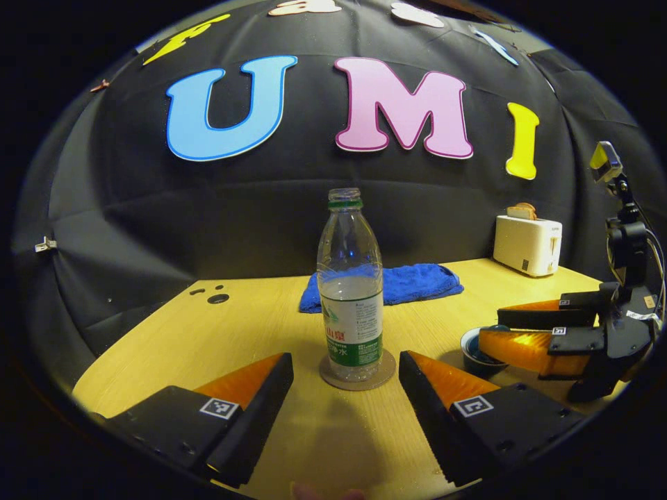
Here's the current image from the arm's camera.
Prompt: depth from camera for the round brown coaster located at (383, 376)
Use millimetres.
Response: Estimated at 211 millimetres.

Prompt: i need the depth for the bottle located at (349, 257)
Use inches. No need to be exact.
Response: The camera is 7 inches from the bottle located at (349, 257).

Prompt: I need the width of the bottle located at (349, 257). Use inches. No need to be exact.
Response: 2 inches or so.

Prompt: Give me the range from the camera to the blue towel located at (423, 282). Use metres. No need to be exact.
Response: Close to 0.44 metres.

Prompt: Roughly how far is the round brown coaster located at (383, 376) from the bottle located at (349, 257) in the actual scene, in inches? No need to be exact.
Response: About 6 inches, straight-line.

